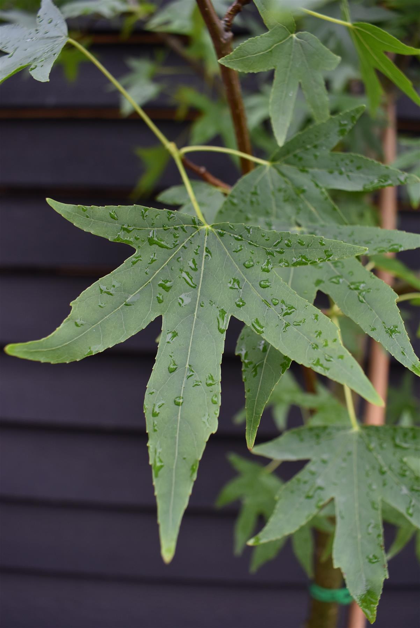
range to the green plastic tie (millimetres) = 370
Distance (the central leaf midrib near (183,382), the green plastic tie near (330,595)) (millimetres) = 231
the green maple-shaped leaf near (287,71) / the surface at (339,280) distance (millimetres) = 90
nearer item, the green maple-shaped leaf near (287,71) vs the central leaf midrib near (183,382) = central leaf midrib
